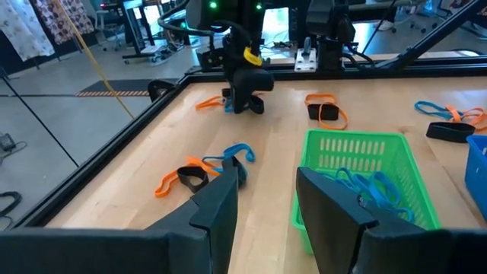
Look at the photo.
Which way, left or right, should the blue basket at x=475, y=174 be dragged across the image to reach the green basket at x=369, y=152?
Answer:
left
If the camera-carrying gripper advances 8 centimeters, do the fingertips travel past the point even with the blue basket at x=475, y=174? True or false?
Answer:
false
